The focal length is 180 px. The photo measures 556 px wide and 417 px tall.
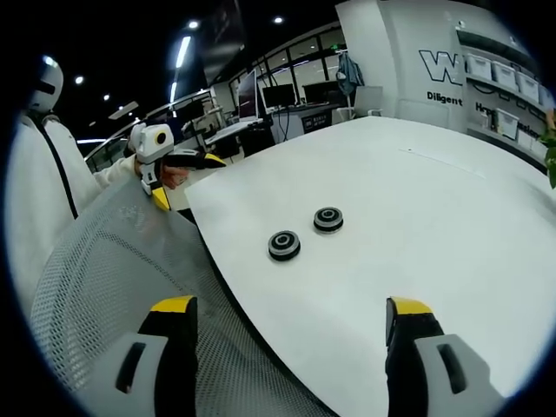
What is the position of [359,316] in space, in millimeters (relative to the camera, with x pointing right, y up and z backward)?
(74, -104, -153)

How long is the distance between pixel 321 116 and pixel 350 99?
0.573 m

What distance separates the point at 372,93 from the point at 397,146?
1.969m

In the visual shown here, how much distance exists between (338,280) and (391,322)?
123 millimetres

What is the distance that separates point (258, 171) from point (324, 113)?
2.108 m

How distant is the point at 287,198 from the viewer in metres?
0.363

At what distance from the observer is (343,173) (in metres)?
0.402

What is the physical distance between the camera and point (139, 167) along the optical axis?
26.6cm

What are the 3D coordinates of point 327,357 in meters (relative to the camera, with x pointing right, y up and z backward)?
(0.038, -0.133, -0.127)

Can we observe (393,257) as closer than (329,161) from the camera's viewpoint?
Yes

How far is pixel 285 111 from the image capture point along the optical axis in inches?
87.08

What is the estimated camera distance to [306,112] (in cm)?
203.5

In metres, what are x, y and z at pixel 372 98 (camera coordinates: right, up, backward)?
(1.099, 1.457, -1.814)

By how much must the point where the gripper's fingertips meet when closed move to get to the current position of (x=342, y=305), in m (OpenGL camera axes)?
(0.056, -0.035, -0.043)

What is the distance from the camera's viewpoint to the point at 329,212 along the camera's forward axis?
26.9cm

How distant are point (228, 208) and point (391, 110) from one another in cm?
236.0

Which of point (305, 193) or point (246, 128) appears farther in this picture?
point (246, 128)

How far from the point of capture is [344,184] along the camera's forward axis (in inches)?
14.24

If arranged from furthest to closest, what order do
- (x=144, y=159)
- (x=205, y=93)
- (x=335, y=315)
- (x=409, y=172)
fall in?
(x=205, y=93), (x=409, y=172), (x=144, y=159), (x=335, y=315)

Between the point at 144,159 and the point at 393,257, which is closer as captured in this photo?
the point at 393,257

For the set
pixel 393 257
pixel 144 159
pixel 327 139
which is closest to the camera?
pixel 393 257

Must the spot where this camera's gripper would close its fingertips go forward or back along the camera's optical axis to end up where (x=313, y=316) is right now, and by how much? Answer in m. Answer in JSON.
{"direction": "forward", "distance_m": 0.041}

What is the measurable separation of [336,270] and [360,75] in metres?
2.635

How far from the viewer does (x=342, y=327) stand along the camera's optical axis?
15.0 centimetres

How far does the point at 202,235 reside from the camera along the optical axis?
327mm

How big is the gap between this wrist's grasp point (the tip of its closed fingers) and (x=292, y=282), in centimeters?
8.5

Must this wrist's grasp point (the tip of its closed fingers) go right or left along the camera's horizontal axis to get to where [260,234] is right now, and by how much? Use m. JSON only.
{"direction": "left", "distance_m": 0.045}
